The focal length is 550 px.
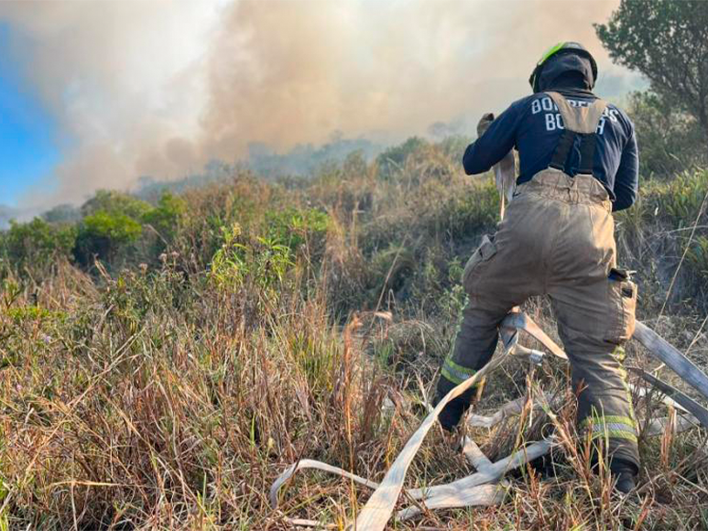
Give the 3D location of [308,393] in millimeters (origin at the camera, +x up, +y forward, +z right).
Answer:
(-616, 2637, -221)

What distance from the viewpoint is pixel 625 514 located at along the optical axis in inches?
82.4

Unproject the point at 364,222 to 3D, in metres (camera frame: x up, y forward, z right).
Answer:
(0.64, 8.10, 0.15)

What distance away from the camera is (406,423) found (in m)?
2.71

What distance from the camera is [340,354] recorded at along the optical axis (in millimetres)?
2943

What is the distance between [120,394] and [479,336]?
182 centimetres

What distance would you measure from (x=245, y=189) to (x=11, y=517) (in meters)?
6.59

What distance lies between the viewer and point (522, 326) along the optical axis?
9.32 ft

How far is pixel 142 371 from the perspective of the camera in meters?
2.55

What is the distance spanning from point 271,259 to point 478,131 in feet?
5.18

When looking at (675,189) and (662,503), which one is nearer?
(662,503)

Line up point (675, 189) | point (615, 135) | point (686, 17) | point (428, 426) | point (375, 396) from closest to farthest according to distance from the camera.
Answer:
point (428, 426) → point (375, 396) → point (615, 135) → point (675, 189) → point (686, 17)

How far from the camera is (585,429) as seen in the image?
2.50 metres

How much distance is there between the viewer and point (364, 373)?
10.0ft

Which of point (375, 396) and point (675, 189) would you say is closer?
point (375, 396)

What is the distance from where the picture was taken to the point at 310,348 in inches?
117

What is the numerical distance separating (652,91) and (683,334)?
4532mm

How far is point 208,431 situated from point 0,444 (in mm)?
797

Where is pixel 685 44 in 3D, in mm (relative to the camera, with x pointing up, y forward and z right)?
(2674, 6610, 4008)

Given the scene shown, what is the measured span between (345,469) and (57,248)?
674cm

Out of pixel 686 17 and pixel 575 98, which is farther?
pixel 686 17

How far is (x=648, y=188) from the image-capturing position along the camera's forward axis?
549cm

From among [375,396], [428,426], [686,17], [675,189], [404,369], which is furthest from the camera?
[686,17]
